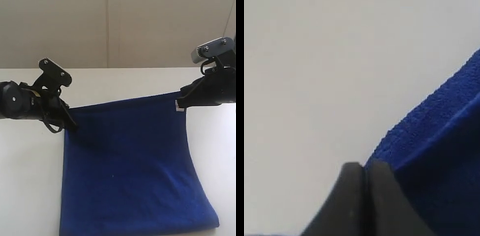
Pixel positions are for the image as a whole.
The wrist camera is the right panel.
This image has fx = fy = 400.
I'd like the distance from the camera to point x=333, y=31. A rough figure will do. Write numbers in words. Two hundred forty-nine millimetres
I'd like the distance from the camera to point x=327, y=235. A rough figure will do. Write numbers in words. Eighty-one millimetres
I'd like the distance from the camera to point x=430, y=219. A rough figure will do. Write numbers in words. One hundred eighty-two millimetres
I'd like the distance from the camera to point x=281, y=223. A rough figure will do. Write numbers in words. Two hundred thirteen millimetres
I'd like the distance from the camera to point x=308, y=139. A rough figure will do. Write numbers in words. Two hundred twenty-six millimetres
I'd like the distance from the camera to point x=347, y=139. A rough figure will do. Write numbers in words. Two hundred nineteen millimetres
